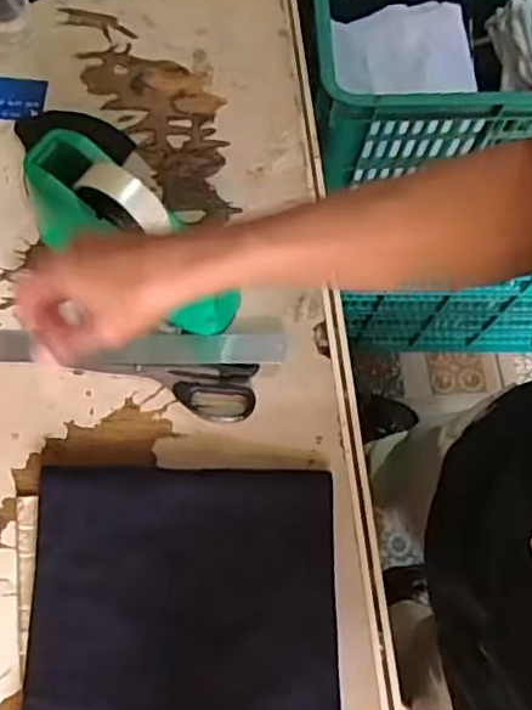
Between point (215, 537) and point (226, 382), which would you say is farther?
point (226, 382)

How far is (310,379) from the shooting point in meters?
0.609

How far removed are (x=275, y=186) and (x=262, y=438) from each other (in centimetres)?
25.2

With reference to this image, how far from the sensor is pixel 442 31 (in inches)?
39.03

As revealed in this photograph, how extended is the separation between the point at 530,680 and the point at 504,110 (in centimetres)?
57.5

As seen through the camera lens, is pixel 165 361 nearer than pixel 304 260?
No

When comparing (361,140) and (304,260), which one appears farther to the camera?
(361,140)

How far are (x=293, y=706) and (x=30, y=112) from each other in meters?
0.605

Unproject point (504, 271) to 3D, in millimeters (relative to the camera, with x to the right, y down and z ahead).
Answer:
(138, -48, 424)

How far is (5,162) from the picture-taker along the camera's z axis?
26.40 inches

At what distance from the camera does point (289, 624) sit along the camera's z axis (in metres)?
0.525

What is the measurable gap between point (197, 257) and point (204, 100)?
376mm

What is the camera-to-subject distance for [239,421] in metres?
0.591

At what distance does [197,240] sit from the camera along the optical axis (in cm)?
40.4

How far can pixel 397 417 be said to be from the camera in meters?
1.235

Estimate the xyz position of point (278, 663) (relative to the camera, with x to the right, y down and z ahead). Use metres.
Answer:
(0.009, 0.232, 0.515)

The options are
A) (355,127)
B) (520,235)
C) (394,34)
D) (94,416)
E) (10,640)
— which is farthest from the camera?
(394,34)

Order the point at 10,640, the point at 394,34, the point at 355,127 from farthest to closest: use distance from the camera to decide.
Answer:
the point at 394,34 → the point at 355,127 → the point at 10,640

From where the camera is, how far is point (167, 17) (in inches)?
29.55

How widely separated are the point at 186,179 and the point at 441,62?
507mm

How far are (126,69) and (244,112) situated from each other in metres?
0.136

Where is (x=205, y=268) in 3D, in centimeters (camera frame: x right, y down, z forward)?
(-3.6, -5.0, 40.3)

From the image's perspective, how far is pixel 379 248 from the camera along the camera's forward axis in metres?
0.406
